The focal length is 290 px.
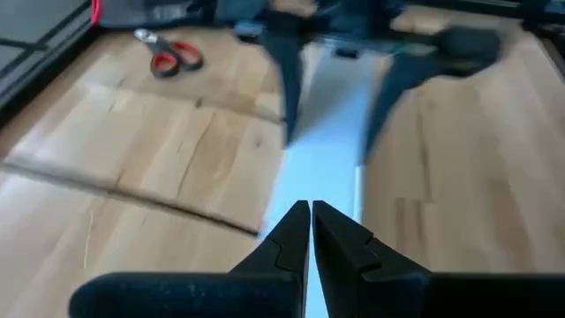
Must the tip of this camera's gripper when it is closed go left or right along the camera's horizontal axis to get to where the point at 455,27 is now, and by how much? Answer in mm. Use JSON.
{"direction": "right", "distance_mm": 95}

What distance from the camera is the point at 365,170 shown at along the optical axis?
12.47 inches

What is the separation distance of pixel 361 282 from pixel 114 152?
1.095 feet

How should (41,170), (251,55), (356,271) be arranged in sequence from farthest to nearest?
(251,55) → (41,170) → (356,271)

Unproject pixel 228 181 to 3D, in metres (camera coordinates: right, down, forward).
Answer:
(-0.059, 0.021, 0.302)

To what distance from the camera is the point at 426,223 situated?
282 mm

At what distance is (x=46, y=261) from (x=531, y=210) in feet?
1.543

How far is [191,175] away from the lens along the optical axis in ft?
0.998

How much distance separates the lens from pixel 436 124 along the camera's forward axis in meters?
0.365

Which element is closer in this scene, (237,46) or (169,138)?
(169,138)

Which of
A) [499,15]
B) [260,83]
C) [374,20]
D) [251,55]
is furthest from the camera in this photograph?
[499,15]

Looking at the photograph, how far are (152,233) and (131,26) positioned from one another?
1.188 feet

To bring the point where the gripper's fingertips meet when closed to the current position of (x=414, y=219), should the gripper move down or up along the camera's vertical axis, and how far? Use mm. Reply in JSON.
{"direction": "down", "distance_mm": 39}

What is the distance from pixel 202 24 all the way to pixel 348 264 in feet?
1.650

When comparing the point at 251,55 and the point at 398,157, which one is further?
the point at 251,55

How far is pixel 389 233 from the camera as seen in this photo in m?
0.275

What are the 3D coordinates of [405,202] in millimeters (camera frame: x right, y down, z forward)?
(126, 43, 295)

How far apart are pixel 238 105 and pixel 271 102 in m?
0.042

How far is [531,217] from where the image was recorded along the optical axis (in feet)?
0.955

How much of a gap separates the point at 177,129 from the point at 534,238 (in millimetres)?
397

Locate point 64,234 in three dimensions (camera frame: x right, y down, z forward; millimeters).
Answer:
(-202, 67, 260)

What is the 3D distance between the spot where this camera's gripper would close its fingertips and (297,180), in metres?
0.079

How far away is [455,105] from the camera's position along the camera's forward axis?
15.22 inches

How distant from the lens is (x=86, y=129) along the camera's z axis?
0.336 meters

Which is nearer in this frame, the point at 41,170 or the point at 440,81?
the point at 41,170

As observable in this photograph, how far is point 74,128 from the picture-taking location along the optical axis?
336 millimetres

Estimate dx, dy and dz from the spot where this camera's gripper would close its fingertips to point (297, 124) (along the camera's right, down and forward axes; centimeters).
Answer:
(0.0, -4.6, 10.4)
